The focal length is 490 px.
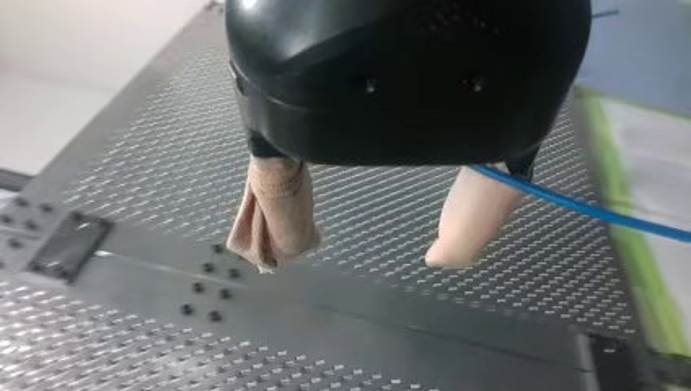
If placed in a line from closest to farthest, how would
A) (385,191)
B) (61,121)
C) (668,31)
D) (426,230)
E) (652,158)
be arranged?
(426,230) < (385,191) < (652,158) < (668,31) < (61,121)

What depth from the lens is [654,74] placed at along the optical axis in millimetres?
1185

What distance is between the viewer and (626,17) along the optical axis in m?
1.37

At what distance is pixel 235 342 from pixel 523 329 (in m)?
0.33

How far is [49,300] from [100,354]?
0.09 meters

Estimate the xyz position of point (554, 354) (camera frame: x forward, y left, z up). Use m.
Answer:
(0.568, -0.233, -0.164)

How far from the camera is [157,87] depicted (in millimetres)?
829

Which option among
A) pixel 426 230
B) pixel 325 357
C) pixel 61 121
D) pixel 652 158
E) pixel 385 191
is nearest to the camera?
pixel 325 357

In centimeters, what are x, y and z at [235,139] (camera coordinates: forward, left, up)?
(76.4, 17.9, 11.0)

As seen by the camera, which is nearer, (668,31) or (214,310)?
(214,310)

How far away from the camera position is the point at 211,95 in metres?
0.84

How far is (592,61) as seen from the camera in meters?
1.19

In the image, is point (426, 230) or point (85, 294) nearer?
point (85, 294)

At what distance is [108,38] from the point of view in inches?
66.10

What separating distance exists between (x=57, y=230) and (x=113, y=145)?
172mm

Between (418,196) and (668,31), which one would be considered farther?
(668,31)

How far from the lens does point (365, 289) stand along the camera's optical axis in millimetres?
594

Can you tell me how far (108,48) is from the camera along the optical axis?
170.6 cm

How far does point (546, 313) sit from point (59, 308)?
550 millimetres

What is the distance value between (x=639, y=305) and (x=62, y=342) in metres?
0.68

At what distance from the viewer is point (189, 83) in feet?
2.79

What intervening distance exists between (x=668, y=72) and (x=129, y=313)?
4.217 feet

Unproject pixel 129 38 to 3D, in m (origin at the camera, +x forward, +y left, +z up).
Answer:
(1.664, 0.742, 0.578)
